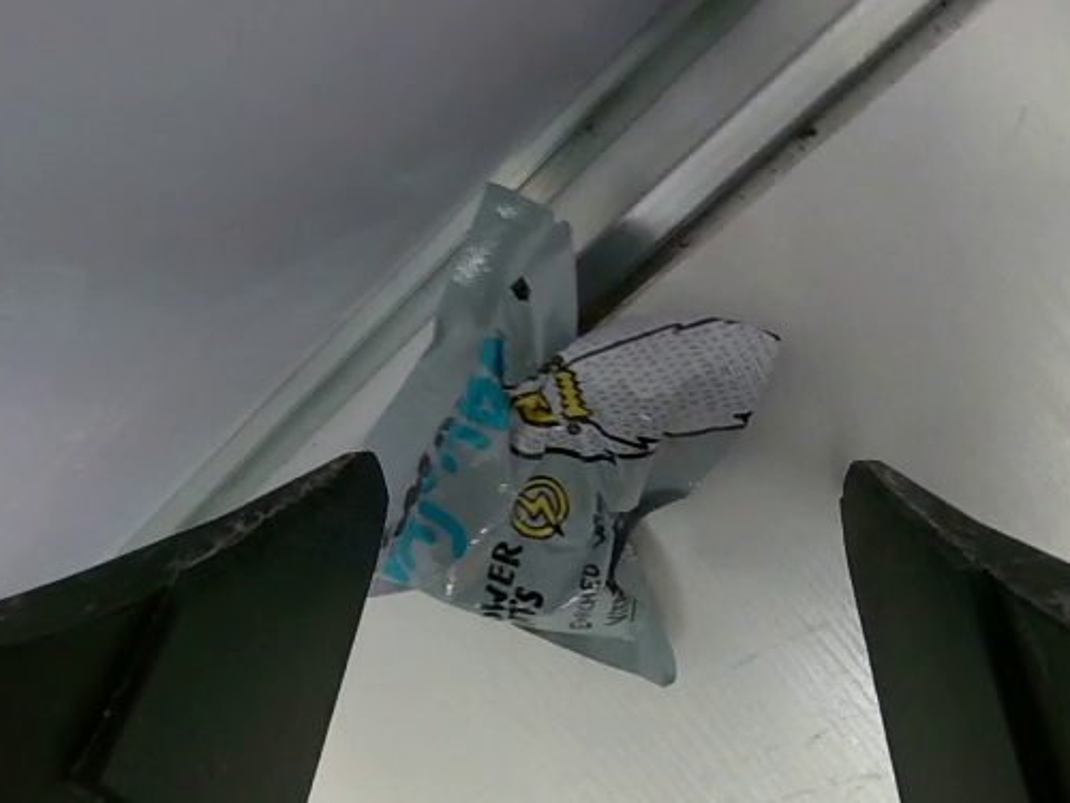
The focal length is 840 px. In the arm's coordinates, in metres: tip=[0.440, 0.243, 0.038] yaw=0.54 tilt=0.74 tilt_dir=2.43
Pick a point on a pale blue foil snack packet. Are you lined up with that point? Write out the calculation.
Pale blue foil snack packet: at (548, 472)
Where the gripper would land if it went straight down: (608, 477)
Offset right in the picture ≈ -0.010 m
Offset up in the picture ≈ 0.000 m
Picture right, in the arm's axes = (cos(yaw), sin(yaw)) = (cos(0.54), sin(0.54)) = (0.858, 0.514)
Picture up, in the arm's axes = (-sin(yaw), cos(yaw)) = (-0.514, 0.858)
Move = offset right × picture right + offset up × picture up = -0.010 × (0.858, 0.514) + 0.000 × (-0.514, 0.858) = (-0.009, -0.005) m
Target = tip + move = (0.440, 0.243) + (-0.009, -0.005) = (0.431, 0.238) m
Distance to move = √((-0.009)² + (-0.005)²) = 0.010 m
Lined up (within 0.02 m)? 0.010 < 0.02, so yes
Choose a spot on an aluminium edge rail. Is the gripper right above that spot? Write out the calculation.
Aluminium edge rail: at (827, 54)
Where the gripper would land if it went straight down: (608, 477)
Offset right in the picture ≈ 0.034 m
Offset up in the picture ≈ 0.073 m
Picture right, in the arm's axes = (cos(yaw), sin(yaw)) = (cos(0.54), sin(0.54)) = (0.858, 0.514)
Picture up, in the arm's axes = (-sin(yaw), cos(yaw)) = (-0.514, 0.858)
Move = offset right × picture right + offset up × picture up = 0.034 × (0.858, 0.514) + 0.073 × (-0.514, 0.858) = (-0.008, 0.080) m
Target = tip + move = (0.440, 0.243) + (-0.008, 0.080) = (0.432, 0.323) m
Distance to move = √((-0.008)² + 0.080²) = 0.080 m
Lined up (within 0.02 m)? 0.080 ≥ 0.02, so no
